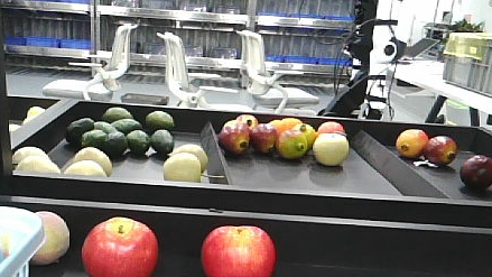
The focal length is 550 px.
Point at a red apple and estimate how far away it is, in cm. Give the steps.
Pixel: (119, 251)
Edge pixels: (82, 253), (157, 253)
Apparent size = 157 − 82 = 75 px
True size ≈ 9.5 cm
Depth = focal length × true size ÷ apparent size = 550 × 9.5 ÷ 75 = 69.7 cm
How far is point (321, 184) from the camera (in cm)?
121.8
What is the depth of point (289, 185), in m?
1.19
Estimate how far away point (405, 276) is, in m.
0.82
